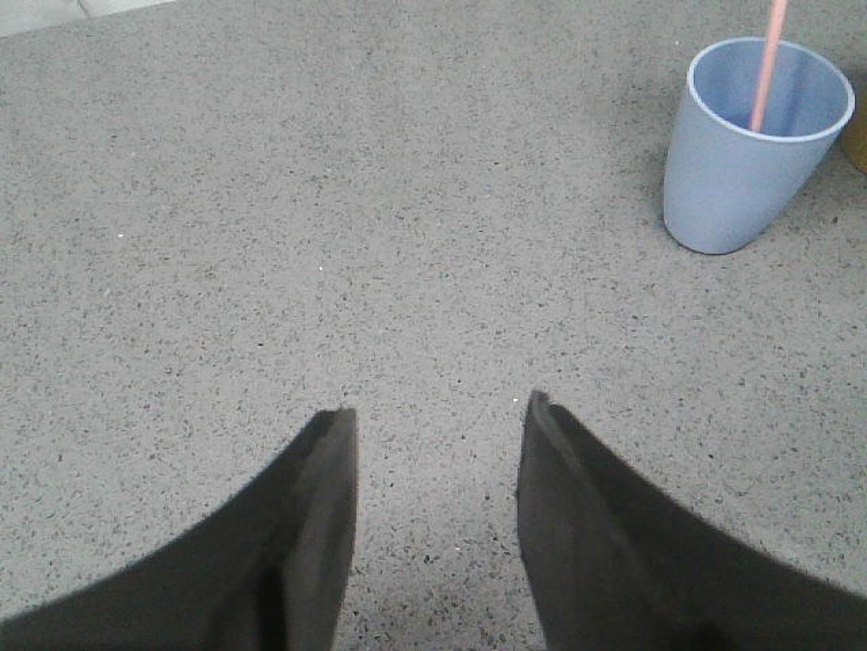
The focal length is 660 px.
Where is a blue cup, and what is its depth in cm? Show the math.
Position in the image: (733, 176)
Endpoints: (681, 101), (801, 184)
Apparent size = √((801 - 681)² + (184 - 101)²) = 146 px
Physical size ≈ 7.5 cm
Distance from the camera = focal length · physical size / apparent size = 660 · 7.5 / 146 = 33.9 cm
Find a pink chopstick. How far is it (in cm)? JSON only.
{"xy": [763, 101], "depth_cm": 35.8}
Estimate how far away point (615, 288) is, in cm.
39.5
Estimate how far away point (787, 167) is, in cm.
32.6
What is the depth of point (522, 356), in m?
0.373
